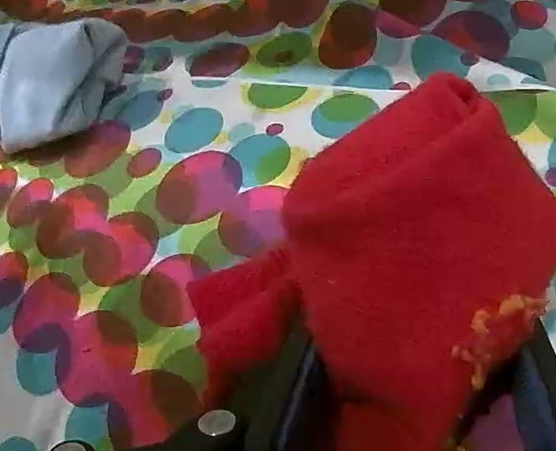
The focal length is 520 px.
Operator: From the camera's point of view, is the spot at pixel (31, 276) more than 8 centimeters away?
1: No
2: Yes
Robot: 2: Yes
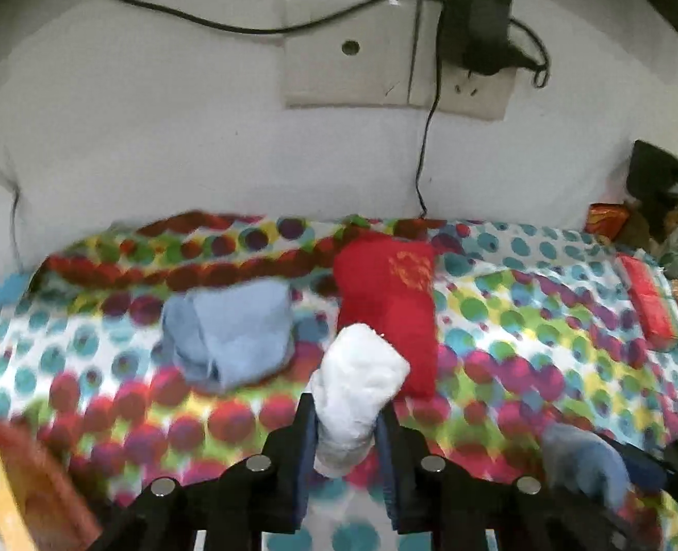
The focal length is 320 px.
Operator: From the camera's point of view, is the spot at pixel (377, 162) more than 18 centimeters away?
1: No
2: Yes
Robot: 2: Yes
